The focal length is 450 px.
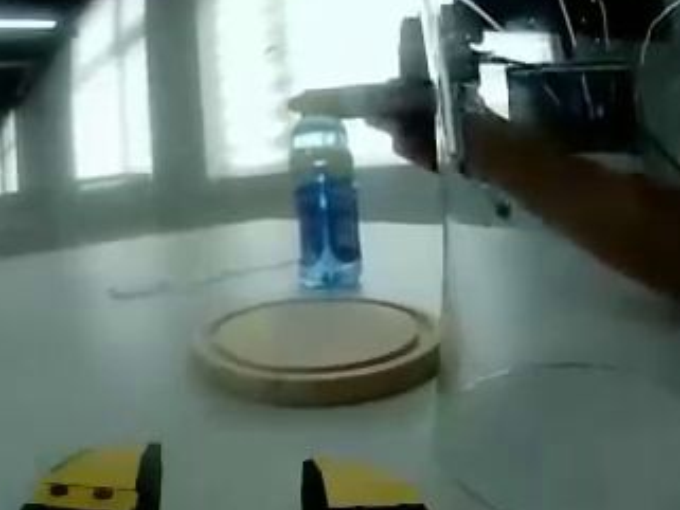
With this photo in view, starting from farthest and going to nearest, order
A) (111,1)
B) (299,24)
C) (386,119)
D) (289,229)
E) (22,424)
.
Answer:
(111,1)
(299,24)
(289,229)
(386,119)
(22,424)

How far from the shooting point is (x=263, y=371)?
9.82 inches

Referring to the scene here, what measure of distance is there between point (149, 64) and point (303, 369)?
123.06 inches

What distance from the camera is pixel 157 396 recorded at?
0.241 metres

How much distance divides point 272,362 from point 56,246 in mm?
1012

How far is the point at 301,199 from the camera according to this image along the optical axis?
1.585 ft

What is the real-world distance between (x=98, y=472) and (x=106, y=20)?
4.161m

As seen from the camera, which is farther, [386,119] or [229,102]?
[229,102]

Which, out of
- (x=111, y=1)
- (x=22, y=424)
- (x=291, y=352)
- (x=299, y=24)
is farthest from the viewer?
(x=111, y=1)

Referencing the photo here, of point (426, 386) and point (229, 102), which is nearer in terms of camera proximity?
point (426, 386)

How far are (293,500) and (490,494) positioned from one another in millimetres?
79

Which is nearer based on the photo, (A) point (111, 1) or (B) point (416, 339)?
(B) point (416, 339)

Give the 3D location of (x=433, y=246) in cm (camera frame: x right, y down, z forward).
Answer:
(16.2, -1.5, 76.7)

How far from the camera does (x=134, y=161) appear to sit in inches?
119.37

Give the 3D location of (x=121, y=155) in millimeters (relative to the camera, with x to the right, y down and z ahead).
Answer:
(-1675, -795, 3144)

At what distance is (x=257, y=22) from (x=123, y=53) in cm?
166.8

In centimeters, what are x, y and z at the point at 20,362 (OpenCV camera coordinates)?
(-24.4, 8.6, 27.6)

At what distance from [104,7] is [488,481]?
429.8 cm

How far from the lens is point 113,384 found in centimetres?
25.6

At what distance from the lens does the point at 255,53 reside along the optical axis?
6.703 ft

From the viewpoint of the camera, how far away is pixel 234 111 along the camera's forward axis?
7.232 ft

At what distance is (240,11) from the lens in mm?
2055

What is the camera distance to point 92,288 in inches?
21.21
